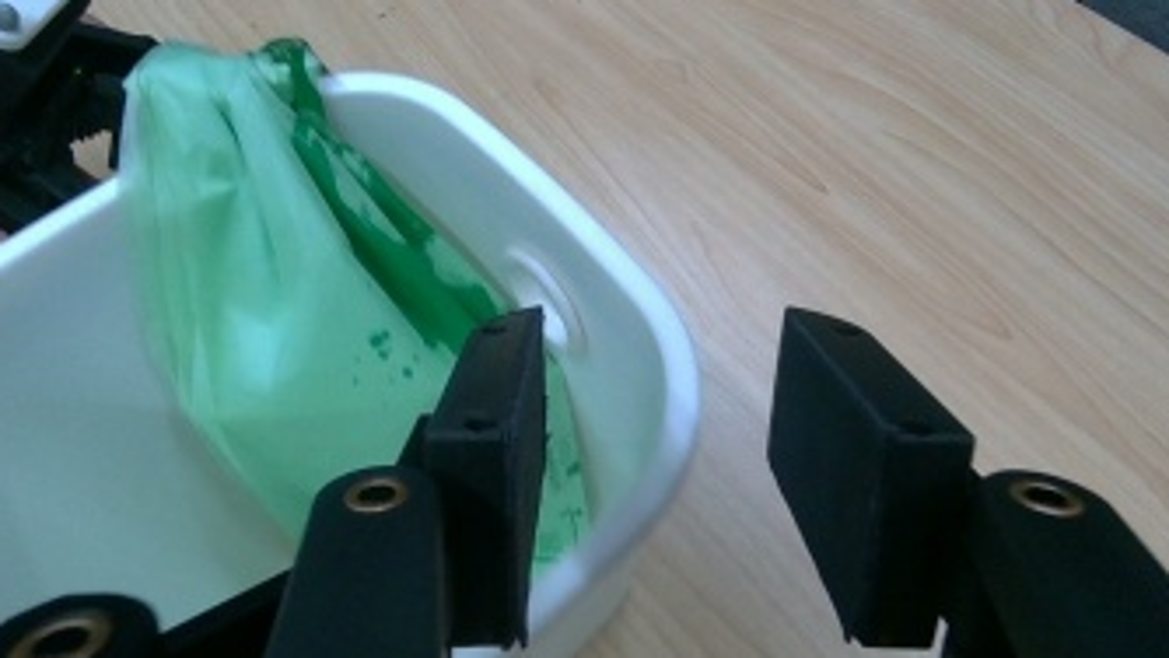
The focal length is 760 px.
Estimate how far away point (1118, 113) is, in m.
0.355
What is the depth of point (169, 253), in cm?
16.1
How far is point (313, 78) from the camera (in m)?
0.165
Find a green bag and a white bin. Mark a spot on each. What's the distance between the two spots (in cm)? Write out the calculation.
Green bag: pixel (316, 302), depth ≈ 16.7 cm
White bin: pixel (54, 488), depth ≈ 16.1 cm
Offset across the image ≈ 6.8 cm
Depth offset = 16.7 − 16.1 = 0.6 cm
Distance = √(offset across the image² + depth offset²) = √(6.8² + 0.6²) = 6.8 cm
